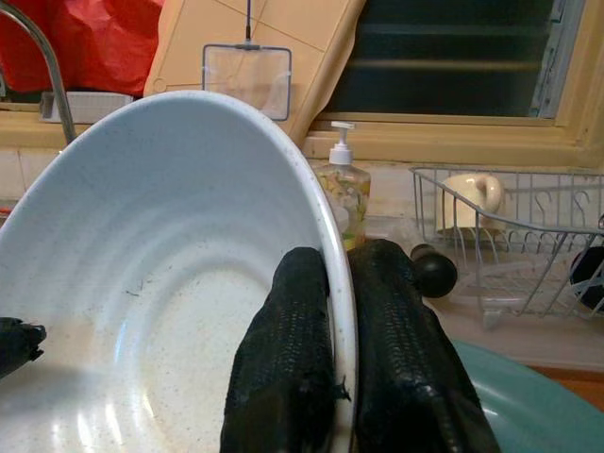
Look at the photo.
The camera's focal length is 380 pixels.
camera range to pixel (13, 381) = 148 mm.
range to pixel (221, 226) = 145 mm.
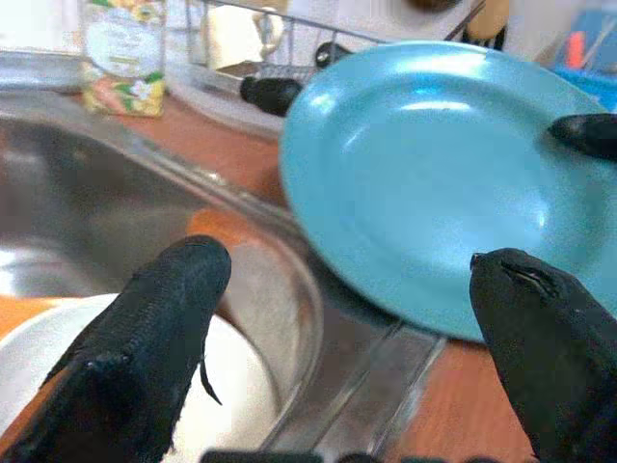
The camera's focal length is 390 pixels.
camera range to pixel (553, 226) = 228 mm.
range to pixel (435, 318) = 194 mm.
